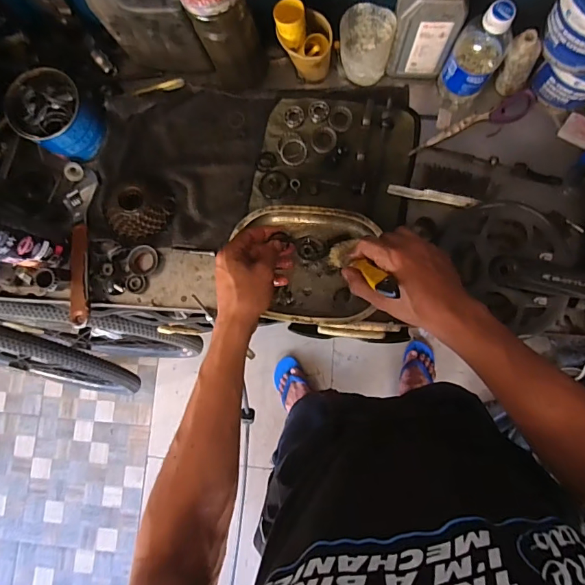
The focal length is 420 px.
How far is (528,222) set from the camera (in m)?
0.53

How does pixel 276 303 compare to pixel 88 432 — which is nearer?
pixel 276 303

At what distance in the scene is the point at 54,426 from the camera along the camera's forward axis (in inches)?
59.73

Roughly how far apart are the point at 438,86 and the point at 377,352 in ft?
3.12

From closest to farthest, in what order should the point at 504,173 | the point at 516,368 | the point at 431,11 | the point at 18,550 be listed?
the point at 516,368, the point at 431,11, the point at 504,173, the point at 18,550

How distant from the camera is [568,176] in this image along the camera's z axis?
56.7cm

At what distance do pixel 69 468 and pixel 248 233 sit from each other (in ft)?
4.50

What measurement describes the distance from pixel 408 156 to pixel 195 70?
0.35m

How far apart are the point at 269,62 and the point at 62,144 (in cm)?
32.9

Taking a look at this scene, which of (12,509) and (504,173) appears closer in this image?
(504,173)

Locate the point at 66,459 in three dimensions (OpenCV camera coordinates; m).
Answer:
(-0.768, 0.563, 1.493)

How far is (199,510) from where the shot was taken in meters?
0.40

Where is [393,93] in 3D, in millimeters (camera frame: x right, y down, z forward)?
(150, -297, 598)

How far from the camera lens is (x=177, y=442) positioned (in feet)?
1.40

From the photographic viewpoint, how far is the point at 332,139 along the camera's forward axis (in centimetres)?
59.2

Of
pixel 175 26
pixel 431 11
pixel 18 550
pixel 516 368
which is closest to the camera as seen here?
pixel 516 368

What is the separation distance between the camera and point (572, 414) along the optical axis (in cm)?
36.9

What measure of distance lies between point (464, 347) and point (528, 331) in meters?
0.17

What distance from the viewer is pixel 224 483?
0.42 m

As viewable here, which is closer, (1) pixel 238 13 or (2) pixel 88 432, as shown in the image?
(1) pixel 238 13

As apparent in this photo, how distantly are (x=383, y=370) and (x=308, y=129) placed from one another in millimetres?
974

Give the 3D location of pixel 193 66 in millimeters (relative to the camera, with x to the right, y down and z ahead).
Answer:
(-146, -337, 604)

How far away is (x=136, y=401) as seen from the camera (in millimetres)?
1491
